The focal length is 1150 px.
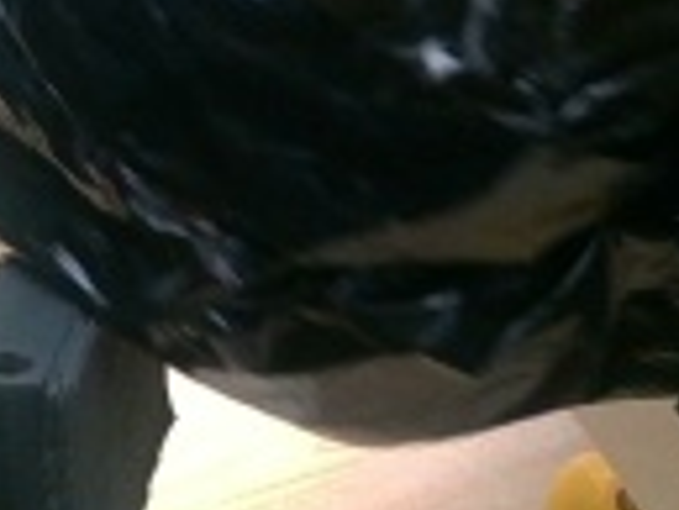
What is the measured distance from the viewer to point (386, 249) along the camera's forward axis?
74 mm

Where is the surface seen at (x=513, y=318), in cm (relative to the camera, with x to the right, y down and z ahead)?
(1.2, 0.4, 7.8)

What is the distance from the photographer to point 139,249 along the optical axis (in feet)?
0.262

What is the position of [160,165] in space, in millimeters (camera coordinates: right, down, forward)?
(-12, -6, 75)

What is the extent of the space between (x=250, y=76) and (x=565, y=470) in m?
0.233

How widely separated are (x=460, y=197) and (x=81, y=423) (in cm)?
3.1

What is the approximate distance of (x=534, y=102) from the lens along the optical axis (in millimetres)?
68

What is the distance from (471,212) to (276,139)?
1.3 centimetres

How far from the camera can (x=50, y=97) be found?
7.6cm

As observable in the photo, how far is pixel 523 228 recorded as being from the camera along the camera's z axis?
74mm

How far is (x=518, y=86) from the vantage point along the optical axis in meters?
0.067

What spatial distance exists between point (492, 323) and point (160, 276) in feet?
0.076

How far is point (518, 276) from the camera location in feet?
0.255

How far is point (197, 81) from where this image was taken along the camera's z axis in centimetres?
7.2

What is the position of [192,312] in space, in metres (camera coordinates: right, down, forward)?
(-0.010, 0.004, 0.080)

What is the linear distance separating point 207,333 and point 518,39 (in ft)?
0.098

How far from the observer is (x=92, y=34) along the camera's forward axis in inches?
2.86
